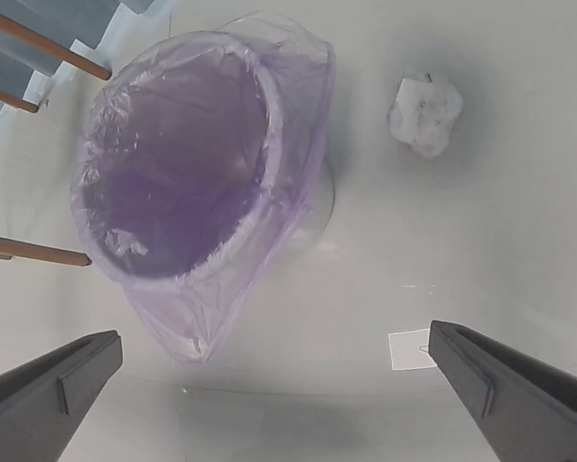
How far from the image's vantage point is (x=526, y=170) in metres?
0.352

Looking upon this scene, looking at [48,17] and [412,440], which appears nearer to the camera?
[412,440]

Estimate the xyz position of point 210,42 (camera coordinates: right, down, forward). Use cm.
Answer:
(-6.6, -15.5, 24.5)

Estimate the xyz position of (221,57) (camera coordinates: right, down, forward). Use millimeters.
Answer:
(-55, -142, 248)

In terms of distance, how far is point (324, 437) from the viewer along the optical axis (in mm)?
416

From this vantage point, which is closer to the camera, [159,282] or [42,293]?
[159,282]

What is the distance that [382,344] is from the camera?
400mm

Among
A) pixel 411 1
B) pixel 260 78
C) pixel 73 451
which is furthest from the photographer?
pixel 73 451

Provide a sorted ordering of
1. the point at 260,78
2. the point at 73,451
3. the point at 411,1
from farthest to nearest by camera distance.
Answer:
the point at 73,451, the point at 411,1, the point at 260,78

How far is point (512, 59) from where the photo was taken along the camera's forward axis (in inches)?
14.16

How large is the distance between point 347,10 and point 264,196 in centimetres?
41.2

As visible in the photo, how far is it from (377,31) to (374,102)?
0.119 metres

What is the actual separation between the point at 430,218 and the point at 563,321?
0.672 ft

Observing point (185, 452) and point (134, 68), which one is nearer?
point (134, 68)

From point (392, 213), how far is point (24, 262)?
0.847 m

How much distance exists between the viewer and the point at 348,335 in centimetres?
41.7

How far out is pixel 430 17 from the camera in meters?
0.403

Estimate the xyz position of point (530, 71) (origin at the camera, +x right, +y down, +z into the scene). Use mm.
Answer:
(325, -198, 350)

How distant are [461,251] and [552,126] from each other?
199 mm

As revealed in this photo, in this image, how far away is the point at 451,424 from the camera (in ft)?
1.179

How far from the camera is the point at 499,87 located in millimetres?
367

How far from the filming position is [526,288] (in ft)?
1.122

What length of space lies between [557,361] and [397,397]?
0.195 meters
